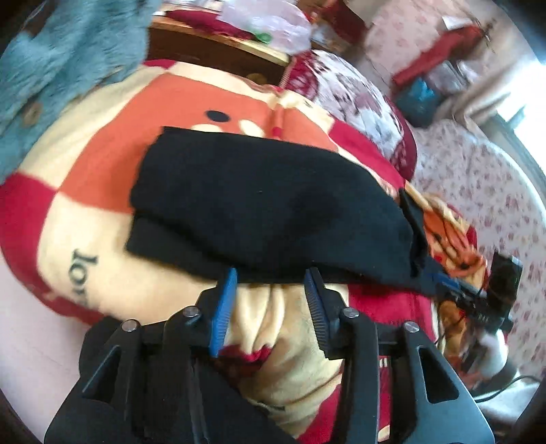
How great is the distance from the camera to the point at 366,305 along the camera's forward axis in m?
0.21

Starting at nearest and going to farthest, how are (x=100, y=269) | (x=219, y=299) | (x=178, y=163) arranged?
(x=219, y=299)
(x=100, y=269)
(x=178, y=163)

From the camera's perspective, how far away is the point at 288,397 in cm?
12.9

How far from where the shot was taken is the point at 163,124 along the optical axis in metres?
0.19

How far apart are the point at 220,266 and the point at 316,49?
1.60 m

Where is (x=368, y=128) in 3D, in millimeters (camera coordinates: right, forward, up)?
(274, 499, 267)

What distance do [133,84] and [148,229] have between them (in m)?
0.22

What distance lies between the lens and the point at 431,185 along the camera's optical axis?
588 mm

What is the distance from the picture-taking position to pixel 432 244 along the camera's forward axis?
437mm

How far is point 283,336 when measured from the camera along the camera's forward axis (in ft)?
0.45

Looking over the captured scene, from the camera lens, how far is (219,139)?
161mm

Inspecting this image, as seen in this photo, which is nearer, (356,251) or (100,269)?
(100,269)

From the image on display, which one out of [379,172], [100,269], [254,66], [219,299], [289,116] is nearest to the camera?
[219,299]

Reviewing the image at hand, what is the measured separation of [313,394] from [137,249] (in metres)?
0.18

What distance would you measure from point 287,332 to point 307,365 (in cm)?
3.7

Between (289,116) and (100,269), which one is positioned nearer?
(100,269)

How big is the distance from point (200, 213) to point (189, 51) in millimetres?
728

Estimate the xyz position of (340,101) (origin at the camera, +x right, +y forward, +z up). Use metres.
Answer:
(0.186, 0.465, 0.323)

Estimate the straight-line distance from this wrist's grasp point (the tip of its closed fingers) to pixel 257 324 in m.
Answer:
0.04

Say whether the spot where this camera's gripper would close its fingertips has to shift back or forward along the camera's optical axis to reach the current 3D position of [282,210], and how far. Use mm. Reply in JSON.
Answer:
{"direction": "forward", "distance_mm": 25}

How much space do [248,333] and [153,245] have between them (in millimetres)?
90

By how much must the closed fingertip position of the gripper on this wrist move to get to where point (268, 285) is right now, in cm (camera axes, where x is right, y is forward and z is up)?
(-0.1, 2.5, -1.2)

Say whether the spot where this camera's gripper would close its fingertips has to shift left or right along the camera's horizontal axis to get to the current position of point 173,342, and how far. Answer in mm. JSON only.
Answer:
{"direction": "left", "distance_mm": 33}

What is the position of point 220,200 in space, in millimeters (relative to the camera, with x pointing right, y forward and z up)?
(-34, 142, 16)

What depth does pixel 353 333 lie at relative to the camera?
0.210ft

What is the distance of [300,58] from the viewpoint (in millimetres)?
521

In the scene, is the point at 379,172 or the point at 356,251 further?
the point at 379,172
